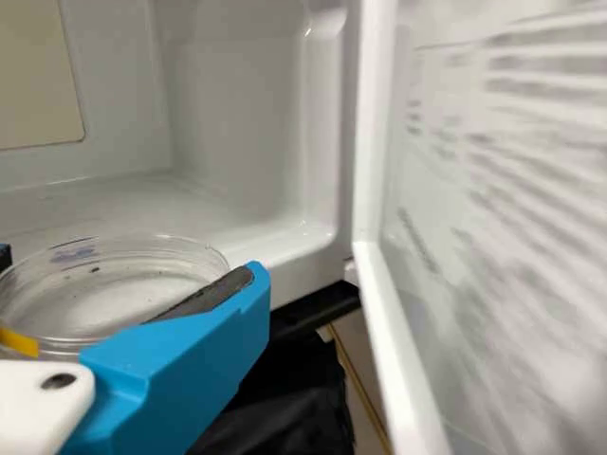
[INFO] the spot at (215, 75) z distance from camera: 352 millimeters.
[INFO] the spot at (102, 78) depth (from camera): 397 millimeters.
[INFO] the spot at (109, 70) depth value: 397 millimeters.
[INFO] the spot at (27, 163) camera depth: 391 millimeters.
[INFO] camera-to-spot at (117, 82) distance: 404 millimeters.
